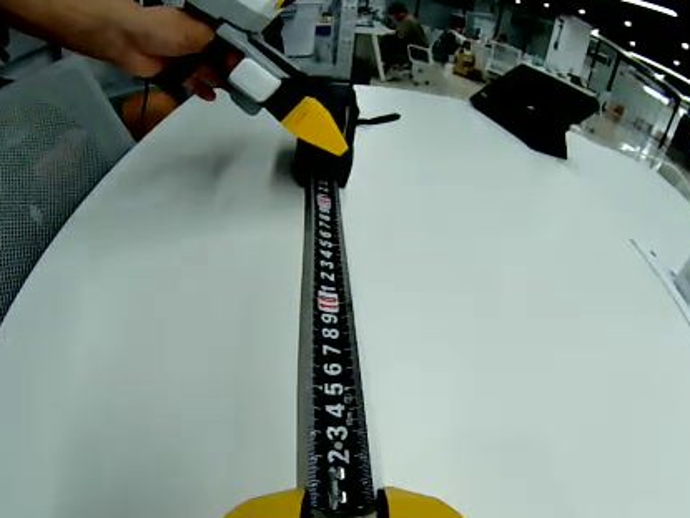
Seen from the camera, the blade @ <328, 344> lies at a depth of 16 centimeters.
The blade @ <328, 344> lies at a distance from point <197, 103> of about 50 centimeters.
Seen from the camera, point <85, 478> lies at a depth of 10 centimeters.
